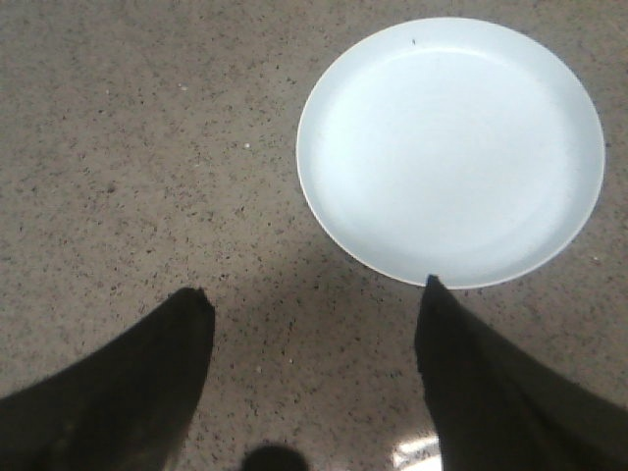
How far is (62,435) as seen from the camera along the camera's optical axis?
0.204ft

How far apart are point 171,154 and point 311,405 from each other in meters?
0.190

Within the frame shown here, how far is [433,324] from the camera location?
0.109m

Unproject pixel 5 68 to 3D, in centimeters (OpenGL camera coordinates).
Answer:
(-24.0, 11.3, -37.7)

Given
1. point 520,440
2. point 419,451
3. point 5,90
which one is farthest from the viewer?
point 5,90

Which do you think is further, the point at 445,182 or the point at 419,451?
the point at 445,182

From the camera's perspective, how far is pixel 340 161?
1.036ft

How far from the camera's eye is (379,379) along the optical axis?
0.905ft

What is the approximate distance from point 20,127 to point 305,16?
0.742 feet

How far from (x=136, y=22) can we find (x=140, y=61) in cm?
3.7

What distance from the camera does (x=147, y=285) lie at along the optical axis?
12.14 inches

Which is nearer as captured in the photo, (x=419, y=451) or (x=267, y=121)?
(x=419, y=451)

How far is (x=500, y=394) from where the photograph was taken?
0.079m

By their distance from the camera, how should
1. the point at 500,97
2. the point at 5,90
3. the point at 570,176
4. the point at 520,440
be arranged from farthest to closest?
1. the point at 5,90
2. the point at 500,97
3. the point at 570,176
4. the point at 520,440

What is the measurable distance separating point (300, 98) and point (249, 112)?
3.7 cm

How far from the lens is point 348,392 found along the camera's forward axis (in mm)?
275

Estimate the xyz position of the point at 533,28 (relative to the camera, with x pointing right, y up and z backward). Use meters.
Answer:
(0.151, 0.128, -0.335)

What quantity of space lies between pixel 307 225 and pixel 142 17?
21.7 centimetres

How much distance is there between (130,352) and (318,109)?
0.825 ft

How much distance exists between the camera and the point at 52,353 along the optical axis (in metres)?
0.301

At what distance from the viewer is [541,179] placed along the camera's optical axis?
0.298m

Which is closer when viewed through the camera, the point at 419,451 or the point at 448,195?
the point at 419,451

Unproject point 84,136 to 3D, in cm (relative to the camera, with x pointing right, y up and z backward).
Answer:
(-16.6, 5.5, -34.9)
